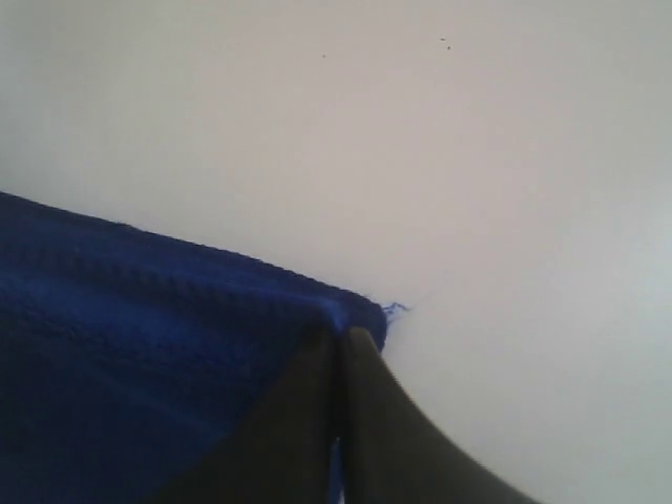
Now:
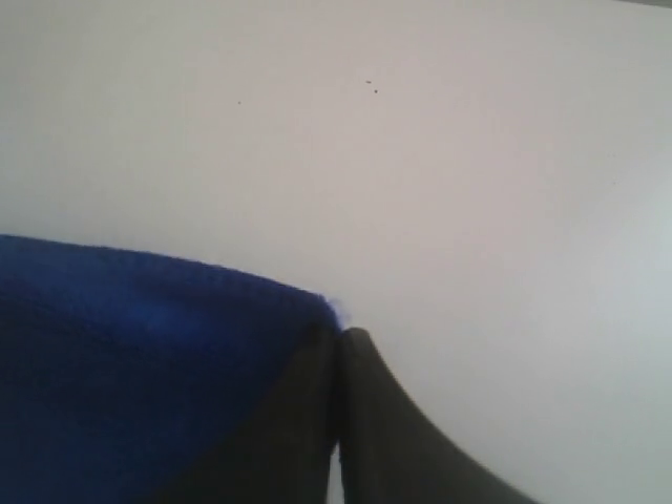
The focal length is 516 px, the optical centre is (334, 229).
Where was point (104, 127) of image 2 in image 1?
[194, 75]
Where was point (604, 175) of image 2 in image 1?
[652, 131]
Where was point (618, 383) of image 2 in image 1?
[655, 312]
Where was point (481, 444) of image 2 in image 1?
[529, 355]
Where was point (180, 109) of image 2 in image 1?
[260, 61]
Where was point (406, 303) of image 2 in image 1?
[465, 237]
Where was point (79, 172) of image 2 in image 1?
[174, 114]
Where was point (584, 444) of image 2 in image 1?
[621, 360]
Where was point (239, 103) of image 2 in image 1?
[313, 56]
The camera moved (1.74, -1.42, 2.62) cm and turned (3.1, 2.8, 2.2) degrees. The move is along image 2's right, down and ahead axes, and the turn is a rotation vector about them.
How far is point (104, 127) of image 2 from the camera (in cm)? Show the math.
Match in image 1: (194, 75)
Lens distortion: small
With the camera's turn undone = (194, 75) rotated by (-3.1, -2.8, -2.2) degrees = (163, 109)
Disparity in x = 163 - 104 = 59 px
Pixels from centre = 163 - 334 = -171 px
Depth = (focal length * move right - pixels from centre * move ahead) / disparity = (516 * 1.74 - (-171) * 2.62) / 59 = (897.84 - (-448.02)) / 59 = 1345.86 / 59 = 22.8 cm
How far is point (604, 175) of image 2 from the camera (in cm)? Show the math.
Match in image 1: (652, 131)
Lens distortion: small
With the camera's turn undone = (652, 131) rotated by (-3.1, -2.8, -2.2) degrees = (612, 151)
Disparity in y = 151 - 175 = -24 px
Pixels from centre = 151 - 229 = -78 px
Depth = (focal length * move down - pixels from centre * move ahead) / disparity = (516 * (-1.42) - (-78) * 2.62) / (-24) = (-732.72 - (-204.36)) / (-24) = -528.36 / (-24) = 22.0 cm
